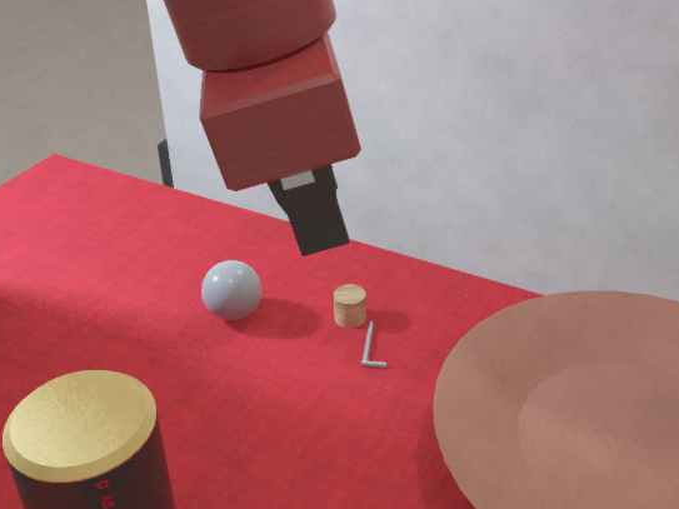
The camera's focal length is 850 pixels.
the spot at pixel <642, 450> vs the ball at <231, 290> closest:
spot at pixel <642, 450>
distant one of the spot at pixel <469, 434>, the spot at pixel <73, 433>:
spot at pixel <469, 434>
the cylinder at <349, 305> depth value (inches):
24
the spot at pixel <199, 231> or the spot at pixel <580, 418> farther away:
spot at pixel <199, 231>
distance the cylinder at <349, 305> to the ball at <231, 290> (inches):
3
